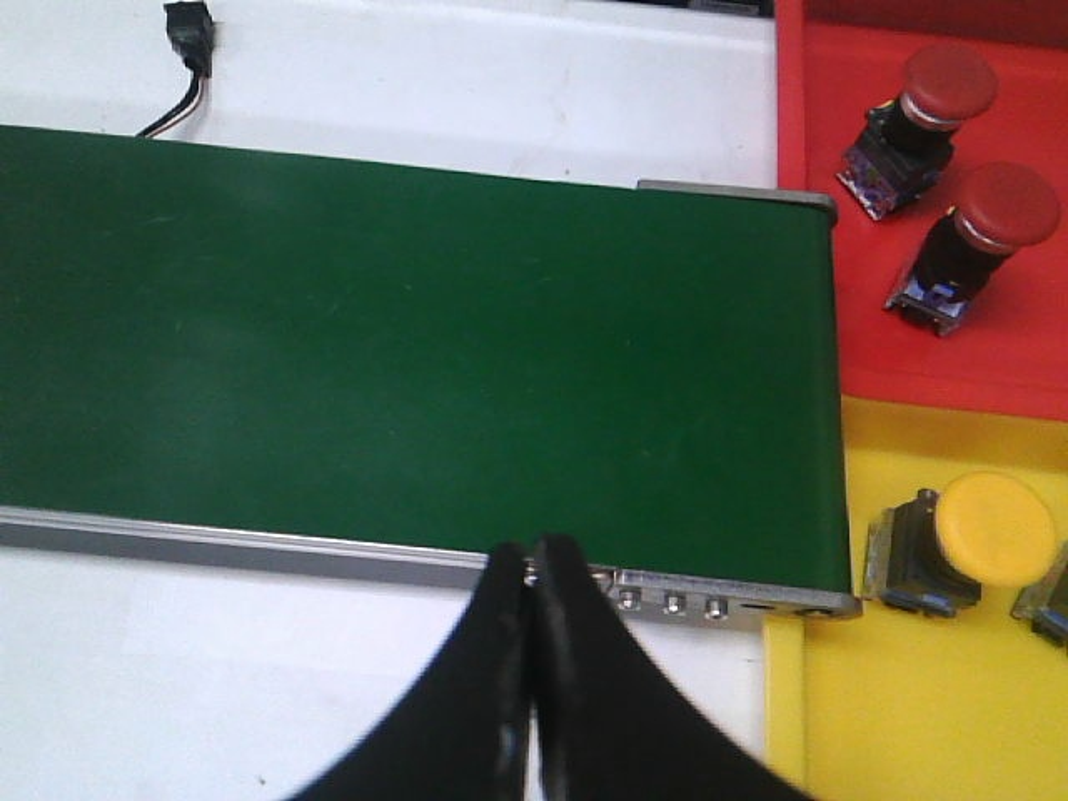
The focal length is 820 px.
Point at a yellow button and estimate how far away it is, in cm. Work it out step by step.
Position in the image: (992, 524)
Endpoints: (937, 529), (1053, 529)
Apparent size = 1053 − 937 = 116 px
Real size ≈ 3.6 cm
Depth = focal length × real size / apparent size = 820 × 3.6 / 116 = 25.4 cm
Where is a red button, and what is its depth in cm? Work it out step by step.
Position in the image: (952, 82)
Endpoints: (905, 82), (997, 82)
Apparent size = 997 − 905 = 92 px
Real size ≈ 3.6 cm
Depth = focal length × real size / apparent size = 820 × 3.6 / 92 = 32.1 cm
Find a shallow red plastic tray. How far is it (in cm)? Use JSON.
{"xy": [1003, 362], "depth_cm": 37.0}
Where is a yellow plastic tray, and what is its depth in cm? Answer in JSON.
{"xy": [895, 705], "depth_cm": 31.2}
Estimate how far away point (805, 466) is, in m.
0.280
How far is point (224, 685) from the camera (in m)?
0.311
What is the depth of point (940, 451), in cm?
34.8
